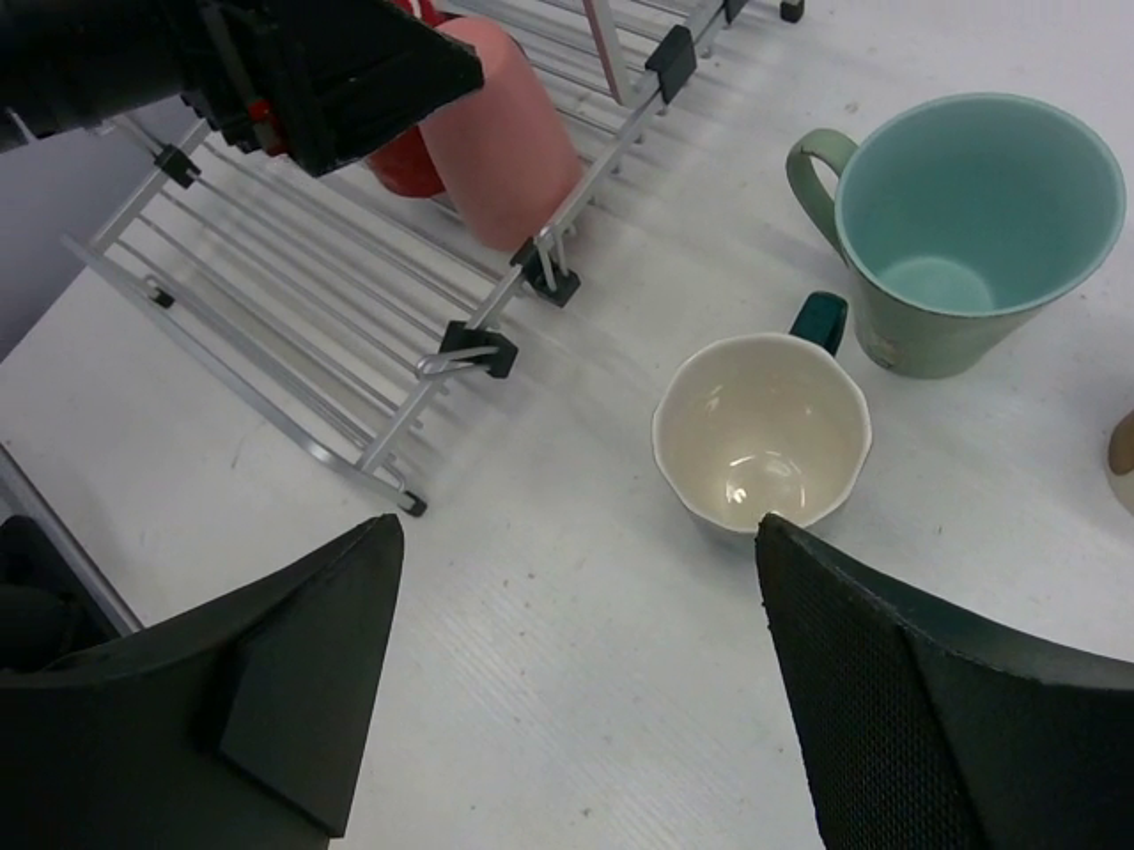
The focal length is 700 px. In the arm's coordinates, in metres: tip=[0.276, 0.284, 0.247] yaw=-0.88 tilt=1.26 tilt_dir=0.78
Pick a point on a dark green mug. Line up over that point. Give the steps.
Dark green mug: at (762, 432)
Going straight down, the gripper lands at: (703, 628)
Error right in the image ≈ 0.039 m
Error up in the image ≈ 0.085 m
Image right, in the arm's axes = (cos(yaw), sin(yaw)) = (cos(-0.88), sin(-0.88)) = (0.637, -0.771)
Image up, in the arm's axes = (-sin(yaw), cos(yaw)) = (0.771, 0.637)
Move = error right · image right + error up · image up = 0.039 · (0.637, -0.771) + 0.085 · (0.771, 0.637) = (0.090, 0.024) m
Target = tip + move = (0.276, 0.284) + (0.090, 0.024) = (0.366, 0.308) m
Length of the move = √(0.090² + 0.024²) = 0.093 m
Lined up before moving (within 0.02 m)? 0.093 ≥ 0.02, so no
